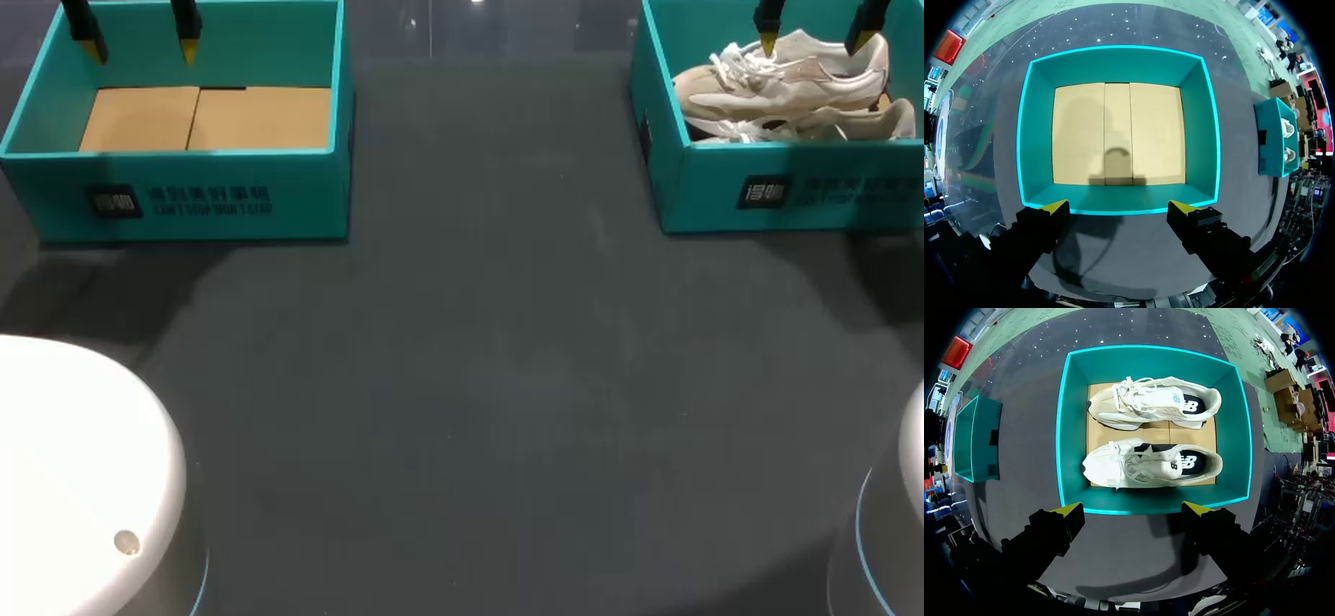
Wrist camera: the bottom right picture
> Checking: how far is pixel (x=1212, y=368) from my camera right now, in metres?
Estimated at 0.227 m.
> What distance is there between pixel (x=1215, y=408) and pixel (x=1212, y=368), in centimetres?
About 11.3 cm apart.
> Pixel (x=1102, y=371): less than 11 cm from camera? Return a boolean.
False
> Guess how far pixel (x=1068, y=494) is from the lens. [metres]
About 0.217 m from the camera.
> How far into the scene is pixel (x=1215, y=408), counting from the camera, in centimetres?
Around 21.9 cm.
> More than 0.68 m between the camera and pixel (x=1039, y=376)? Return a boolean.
False
